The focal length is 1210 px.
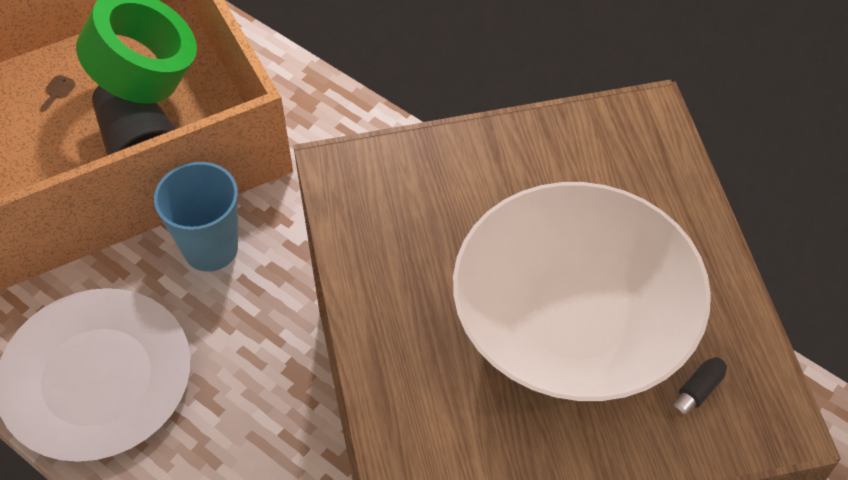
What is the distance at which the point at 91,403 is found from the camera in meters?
1.115

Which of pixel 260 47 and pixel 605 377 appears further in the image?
pixel 260 47

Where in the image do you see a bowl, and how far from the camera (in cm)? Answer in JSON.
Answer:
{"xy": [581, 291], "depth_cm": 87.1}

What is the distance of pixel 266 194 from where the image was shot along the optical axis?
1.251 metres

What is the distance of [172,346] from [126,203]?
151 millimetres

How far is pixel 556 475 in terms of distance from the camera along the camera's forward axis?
0.797 meters

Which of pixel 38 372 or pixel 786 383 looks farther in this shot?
pixel 38 372

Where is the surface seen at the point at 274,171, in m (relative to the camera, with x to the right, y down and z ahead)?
(-0.155, -0.071, 1.251)

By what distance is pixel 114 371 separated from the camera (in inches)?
44.61

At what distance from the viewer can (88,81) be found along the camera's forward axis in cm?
133.4

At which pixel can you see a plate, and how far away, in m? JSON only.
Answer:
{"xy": [93, 374], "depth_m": 1.131}

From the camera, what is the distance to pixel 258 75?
1.182 meters

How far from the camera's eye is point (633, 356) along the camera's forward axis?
2.750 ft

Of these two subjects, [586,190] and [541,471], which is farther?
[586,190]

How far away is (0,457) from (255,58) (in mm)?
1028

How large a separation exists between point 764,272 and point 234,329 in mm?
1218

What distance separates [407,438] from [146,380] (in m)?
0.401

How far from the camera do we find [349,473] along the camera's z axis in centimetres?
107.9

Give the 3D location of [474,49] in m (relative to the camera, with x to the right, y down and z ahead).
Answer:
(0.100, -0.378, 2.395)
